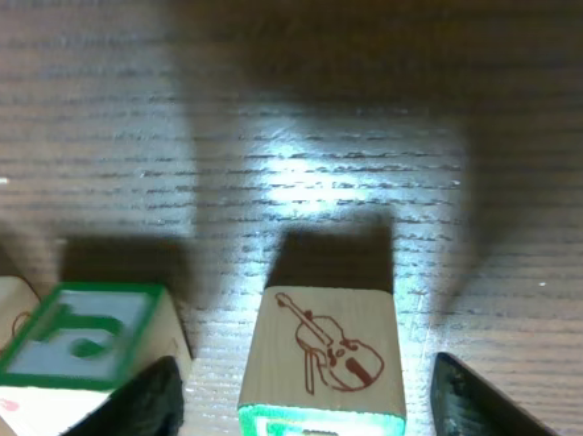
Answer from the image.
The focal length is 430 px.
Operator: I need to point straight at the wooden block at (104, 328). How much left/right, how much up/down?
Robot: Just 4.1 centimetres left and 1.6 centimetres up.
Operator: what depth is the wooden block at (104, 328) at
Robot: Approximately 9.0 centimetres.
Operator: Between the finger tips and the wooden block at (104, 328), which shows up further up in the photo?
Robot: In the photo, the wooden block at (104, 328) appears further up.
